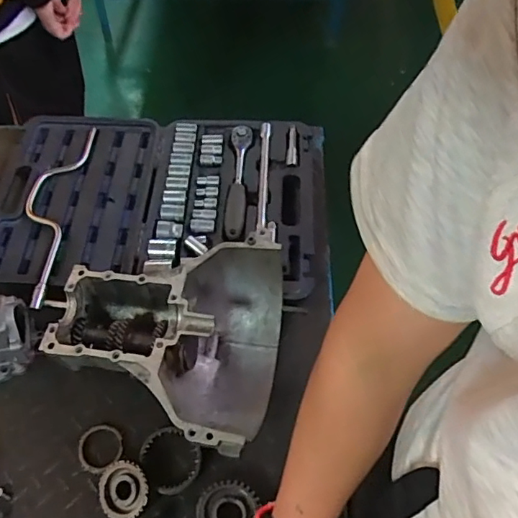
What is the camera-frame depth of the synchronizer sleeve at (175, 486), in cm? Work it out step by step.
Edge pixels: (170, 426), (170, 495)
Real size parallel to the image plane ~ 9.2 cm
Size in pixels = 495 - 426 = 69 px
Focal length ~ 500 px
Distance from the camera = focal length * real size / size in pixels = 500 * 9.2 / 69 = 66.7 cm
